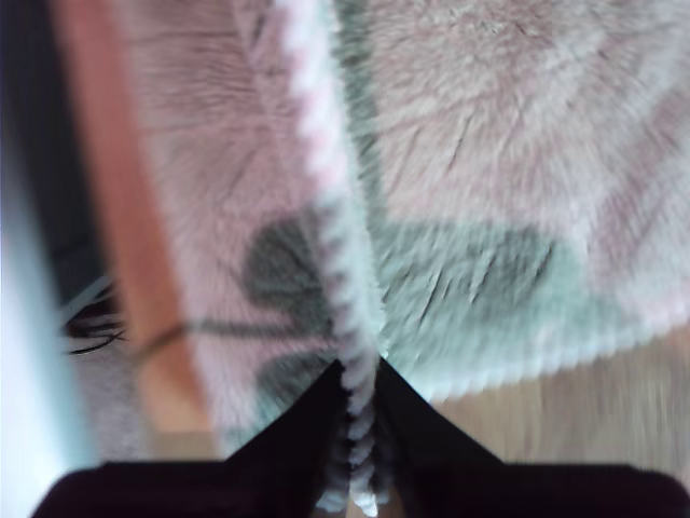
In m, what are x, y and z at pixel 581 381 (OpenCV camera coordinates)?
(0.079, 0.041, 0.169)

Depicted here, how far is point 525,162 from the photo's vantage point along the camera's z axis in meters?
0.158

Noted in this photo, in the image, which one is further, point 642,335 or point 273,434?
point 642,335

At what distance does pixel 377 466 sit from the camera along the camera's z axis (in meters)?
0.103

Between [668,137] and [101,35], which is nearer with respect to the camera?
[101,35]

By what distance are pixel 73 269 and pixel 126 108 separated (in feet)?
0.184

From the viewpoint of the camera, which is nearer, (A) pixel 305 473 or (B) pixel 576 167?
(A) pixel 305 473

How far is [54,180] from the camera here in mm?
154

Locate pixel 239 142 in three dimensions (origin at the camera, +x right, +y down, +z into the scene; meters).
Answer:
(-0.035, -0.037, 0.152)

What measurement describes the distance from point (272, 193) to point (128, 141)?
0.044 metres

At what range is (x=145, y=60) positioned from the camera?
0.142m

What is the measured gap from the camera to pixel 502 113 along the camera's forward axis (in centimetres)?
15.5

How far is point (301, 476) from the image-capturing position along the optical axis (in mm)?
65

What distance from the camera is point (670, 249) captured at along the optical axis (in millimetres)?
168

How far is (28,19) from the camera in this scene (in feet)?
0.460

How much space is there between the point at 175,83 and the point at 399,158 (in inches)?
2.80

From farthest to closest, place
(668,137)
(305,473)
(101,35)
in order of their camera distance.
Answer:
(668,137)
(101,35)
(305,473)

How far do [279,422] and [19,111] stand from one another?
4.98 inches

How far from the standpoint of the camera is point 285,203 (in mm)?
155

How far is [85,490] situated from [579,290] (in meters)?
0.160

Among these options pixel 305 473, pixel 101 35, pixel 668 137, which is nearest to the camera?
pixel 305 473

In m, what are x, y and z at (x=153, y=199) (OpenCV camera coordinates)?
(-0.061, -0.019, 0.150)

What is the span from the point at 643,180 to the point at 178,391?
0.169 meters
